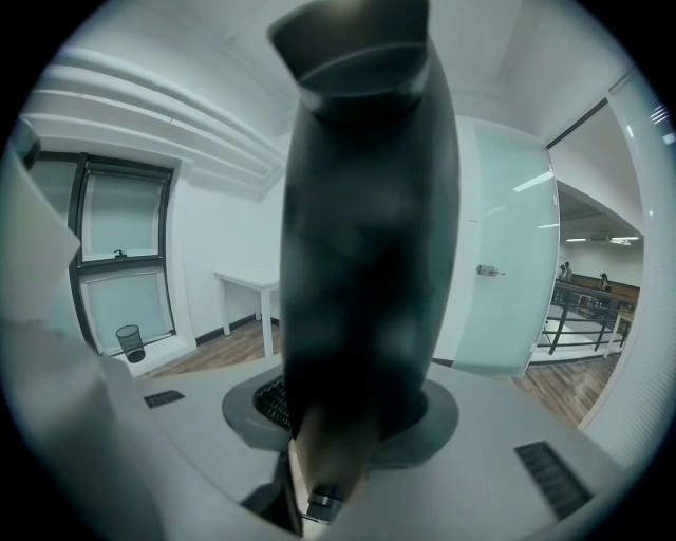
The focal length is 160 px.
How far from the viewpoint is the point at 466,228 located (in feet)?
3.607

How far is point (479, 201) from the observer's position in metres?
1.023

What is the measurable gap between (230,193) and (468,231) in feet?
7.798

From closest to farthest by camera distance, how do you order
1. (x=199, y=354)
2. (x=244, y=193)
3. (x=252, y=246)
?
(x=199, y=354)
(x=244, y=193)
(x=252, y=246)

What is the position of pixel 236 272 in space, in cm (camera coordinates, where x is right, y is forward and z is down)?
(-109.0, 150.9, 1.0)

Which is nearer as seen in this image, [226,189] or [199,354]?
[199,354]

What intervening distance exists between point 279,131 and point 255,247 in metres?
1.661

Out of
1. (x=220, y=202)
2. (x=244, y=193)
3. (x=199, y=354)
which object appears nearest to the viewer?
(x=199, y=354)

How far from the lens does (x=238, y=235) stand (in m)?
1.683

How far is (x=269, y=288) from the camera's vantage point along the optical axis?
1205mm

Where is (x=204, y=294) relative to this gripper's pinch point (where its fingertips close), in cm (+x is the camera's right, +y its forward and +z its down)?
(-140.7, 126.2, 18.9)

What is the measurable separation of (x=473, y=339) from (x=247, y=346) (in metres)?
2.251

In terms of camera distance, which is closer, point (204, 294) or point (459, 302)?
point (459, 302)

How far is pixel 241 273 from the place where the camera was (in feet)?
4.853

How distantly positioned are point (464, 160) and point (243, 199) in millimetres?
2326

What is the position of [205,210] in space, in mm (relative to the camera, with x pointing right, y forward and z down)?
(-1332, 1255, -598)

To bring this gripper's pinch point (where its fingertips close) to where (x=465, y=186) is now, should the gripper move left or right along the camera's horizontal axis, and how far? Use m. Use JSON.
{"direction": "right", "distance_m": 1.066}

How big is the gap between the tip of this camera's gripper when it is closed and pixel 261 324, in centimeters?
226.8

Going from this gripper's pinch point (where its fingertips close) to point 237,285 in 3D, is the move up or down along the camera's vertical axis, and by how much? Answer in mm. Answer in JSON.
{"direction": "down", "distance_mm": 128}

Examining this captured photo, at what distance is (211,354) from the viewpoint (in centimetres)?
123.2

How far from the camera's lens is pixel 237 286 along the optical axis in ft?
5.810

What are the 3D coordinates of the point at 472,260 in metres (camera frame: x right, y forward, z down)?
(1.103, 1.105, -0.089)

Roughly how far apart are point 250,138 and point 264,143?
0.468 feet

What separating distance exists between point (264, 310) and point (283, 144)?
6.622ft

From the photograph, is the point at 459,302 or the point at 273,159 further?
the point at 273,159

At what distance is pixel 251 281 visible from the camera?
1.227 m

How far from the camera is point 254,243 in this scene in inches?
75.64
